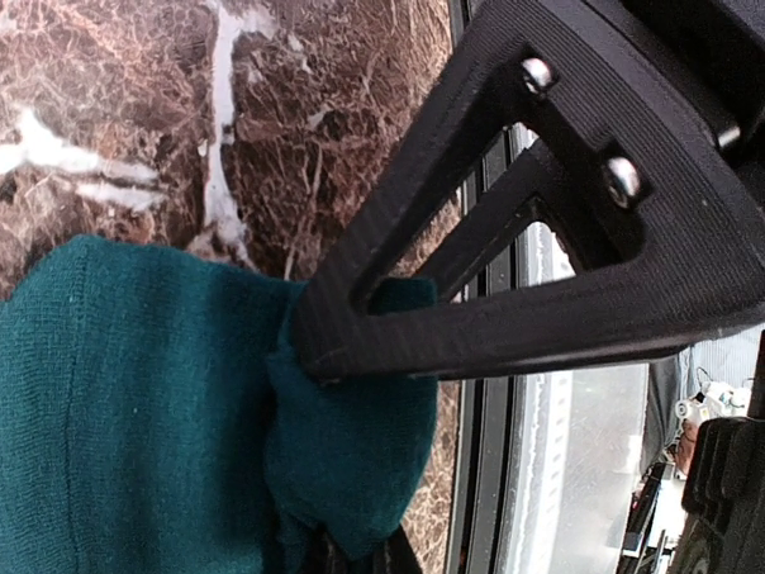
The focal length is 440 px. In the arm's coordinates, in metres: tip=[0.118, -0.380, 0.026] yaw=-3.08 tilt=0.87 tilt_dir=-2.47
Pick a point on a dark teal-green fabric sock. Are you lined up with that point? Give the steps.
Dark teal-green fabric sock: at (152, 442)
Spot straight below the gripper: (314, 512)
Gap right in the image ≈ -0.041 m
Gap up in the image ≈ 0.027 m
Image right, in the arm's axes = (cos(yaw), sin(yaw)) = (cos(-3.08), sin(-3.08)) = (-0.998, -0.062)
Image up, in the arm's axes = (-sin(yaw), cos(yaw)) = (0.062, -0.998)
Move = gap right × image right + gap up × image up = -0.041 × (-0.998, -0.062) + 0.027 × (0.062, -0.998) = (0.043, -0.024) m
Goal = tip + move = (0.118, -0.380) + (0.043, -0.024) = (0.161, -0.404) m
Distance to move = √(0.043² + (-0.024)²) = 0.049 m
Lined up (within 0.02 m)? 0.049 ≥ 0.02, so no
